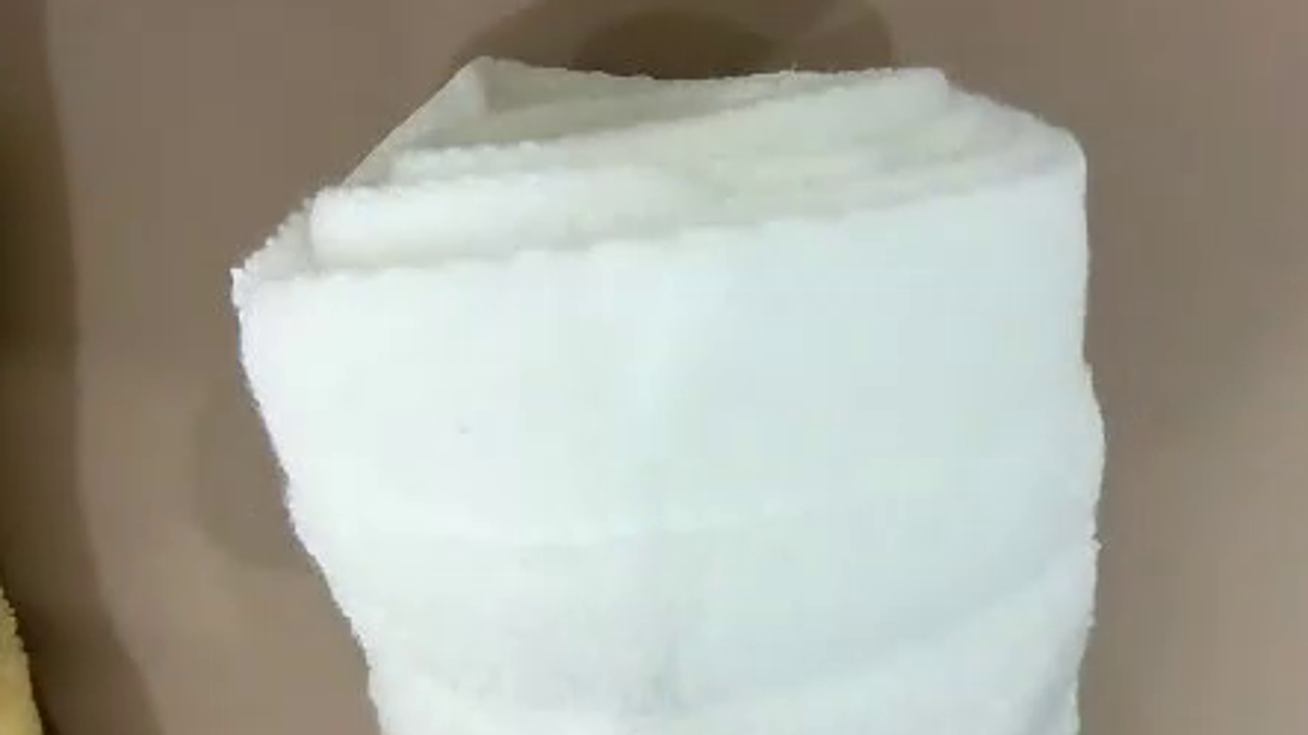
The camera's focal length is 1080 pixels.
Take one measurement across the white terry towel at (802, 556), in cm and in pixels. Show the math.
Actual size ≈ 7.0 cm
Edges: (319, 561), (1093, 554)
Size in pixels = √((1093 − 319)² + (561 − 554)²) = 774 px
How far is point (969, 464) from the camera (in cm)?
8.5
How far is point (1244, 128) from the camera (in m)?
0.14
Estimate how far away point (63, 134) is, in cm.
12.8
